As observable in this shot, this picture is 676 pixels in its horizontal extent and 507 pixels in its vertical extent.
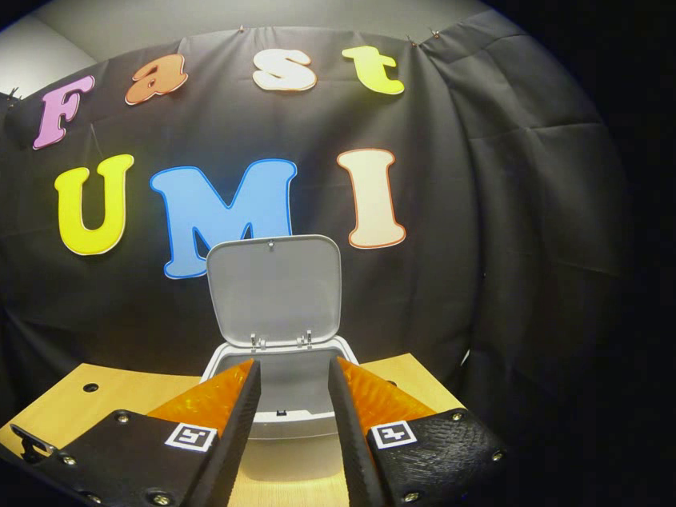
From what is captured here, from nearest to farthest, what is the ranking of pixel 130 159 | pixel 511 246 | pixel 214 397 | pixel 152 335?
pixel 214 397, pixel 130 159, pixel 152 335, pixel 511 246

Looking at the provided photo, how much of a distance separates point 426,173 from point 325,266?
0.513 metres

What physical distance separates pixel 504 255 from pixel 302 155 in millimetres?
649

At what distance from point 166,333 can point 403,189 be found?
2.548 ft

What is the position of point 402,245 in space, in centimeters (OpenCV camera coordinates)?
(17.7, -2.3, 69.2)

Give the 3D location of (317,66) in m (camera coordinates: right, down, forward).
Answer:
(-0.029, -0.627, 0.568)

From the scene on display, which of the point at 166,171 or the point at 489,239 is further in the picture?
the point at 489,239

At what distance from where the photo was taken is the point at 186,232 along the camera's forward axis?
0.516 m

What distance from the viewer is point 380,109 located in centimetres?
63.3

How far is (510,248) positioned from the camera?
630mm

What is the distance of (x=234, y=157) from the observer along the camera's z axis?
0.536 meters

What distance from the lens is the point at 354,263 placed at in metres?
0.657

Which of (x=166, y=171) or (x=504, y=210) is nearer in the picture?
(x=166, y=171)

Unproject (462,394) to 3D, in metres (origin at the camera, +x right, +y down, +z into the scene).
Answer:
(0.498, 0.586, 0.744)

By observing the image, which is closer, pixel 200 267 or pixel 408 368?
pixel 200 267

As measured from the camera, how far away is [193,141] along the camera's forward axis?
1.636 ft

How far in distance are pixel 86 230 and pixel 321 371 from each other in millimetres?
694

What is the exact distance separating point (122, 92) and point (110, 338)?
2.756 ft

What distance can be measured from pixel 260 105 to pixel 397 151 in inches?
15.52

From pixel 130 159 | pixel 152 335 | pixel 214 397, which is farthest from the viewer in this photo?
pixel 152 335

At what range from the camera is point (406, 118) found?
0.658 metres

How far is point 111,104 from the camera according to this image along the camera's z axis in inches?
15.13

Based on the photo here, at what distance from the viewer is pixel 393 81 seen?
0.638 m
